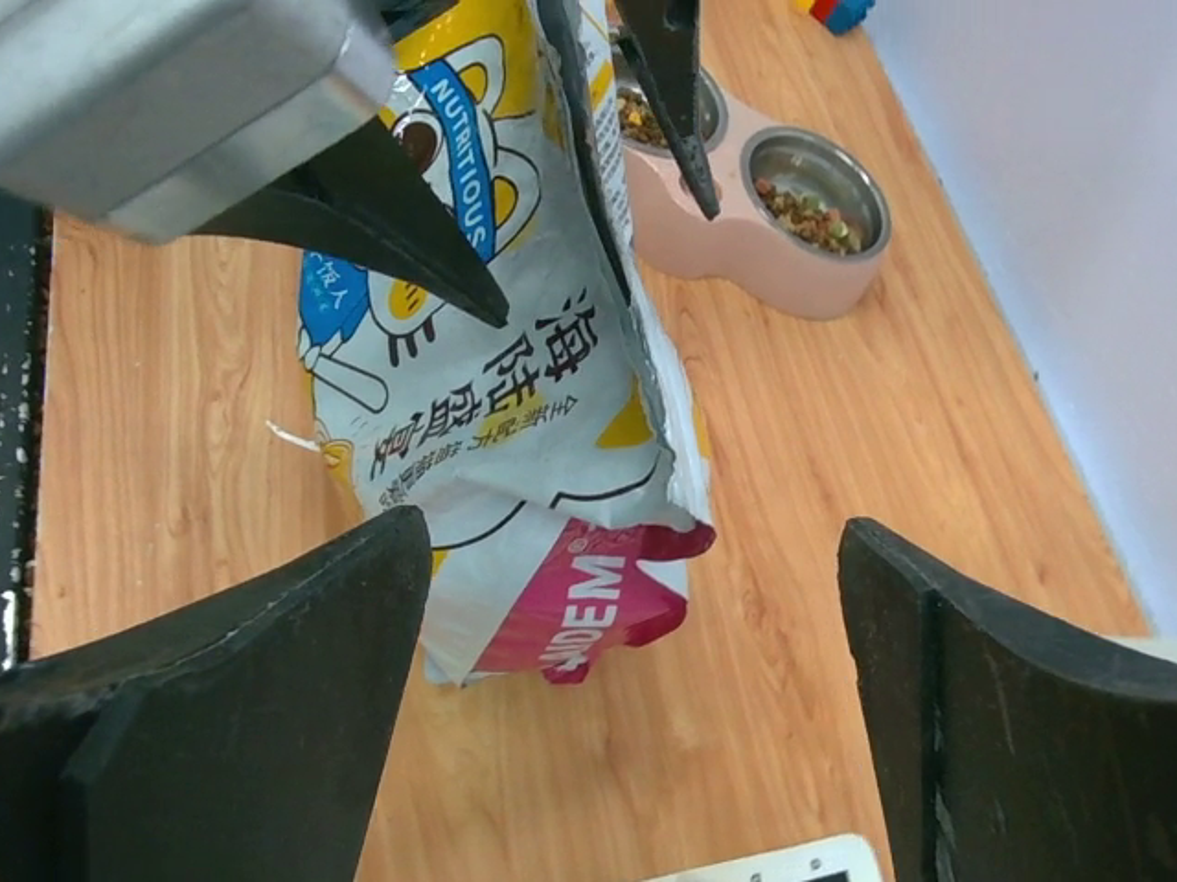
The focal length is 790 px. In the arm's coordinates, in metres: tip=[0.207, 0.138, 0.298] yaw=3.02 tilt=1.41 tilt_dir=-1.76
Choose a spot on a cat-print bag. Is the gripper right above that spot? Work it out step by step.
Cat-print bag: pixel (512, 427)
Where the gripper would land: (406, 741)
Offset right in the picture ≈ -0.008 m (measured parallel to the ground, though from here the point appears right of the landing spot)
Offset up in the picture ≈ 0.064 m
Picture right, in the arm's axes = (cos(yaw), sin(yaw)) = (cos(3.02), sin(3.02)) = (-0.993, 0.121)
Picture up, in the arm's axes = (-sin(yaw), cos(yaw)) = (-0.121, -0.993)
Move = offset right * picture right + offset up * picture up = -0.008 * (-0.993, 0.121) + 0.064 * (-0.121, -0.993) = (0.000, -0.065) m
Goal = tip + move = (0.207, 0.138) + (0.000, -0.065) = (0.207, 0.073) m
Length of the move = sqrt(0.000^2 + (-0.065)^2) = 0.065 m
Lined up (within 0.02 m)? 0.065 >= 0.02, so no
